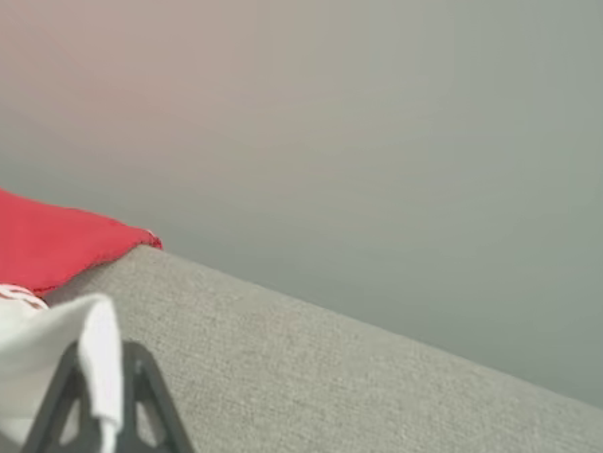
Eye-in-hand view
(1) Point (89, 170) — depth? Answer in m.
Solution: ~0.562 meters.
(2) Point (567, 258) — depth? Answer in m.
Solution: ~0.526 meters.
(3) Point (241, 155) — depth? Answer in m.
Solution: ~0.531 meters.
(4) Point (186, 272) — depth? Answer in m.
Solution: ~0.369 meters.
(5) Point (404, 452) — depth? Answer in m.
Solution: ~0.305 meters.
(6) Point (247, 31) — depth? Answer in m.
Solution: ~0.482 meters.
